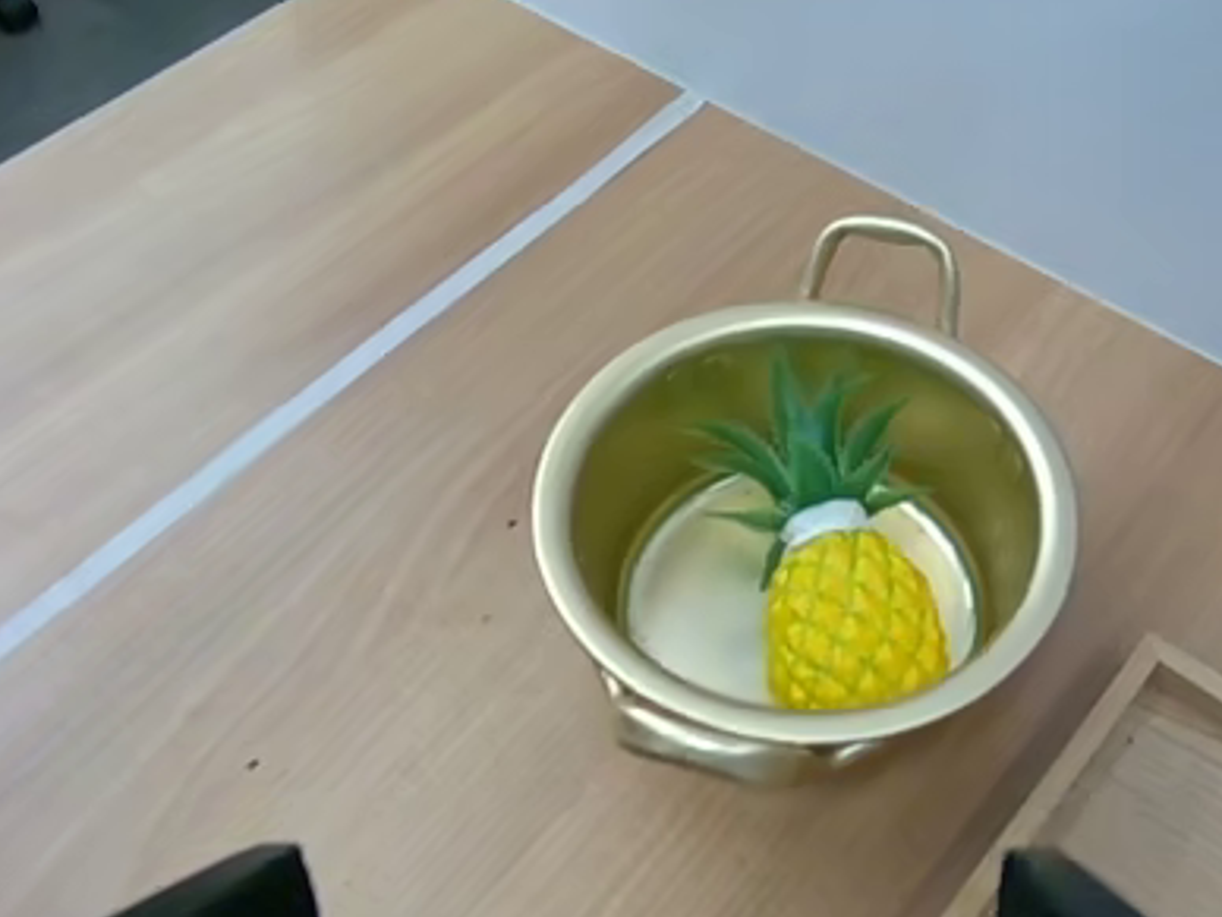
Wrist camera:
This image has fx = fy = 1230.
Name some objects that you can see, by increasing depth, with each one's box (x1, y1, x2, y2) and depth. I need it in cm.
yellow toy pineapple: [699, 359, 948, 709]; 36.6 cm
gold metal pot: [532, 217, 1077, 785]; 41.0 cm

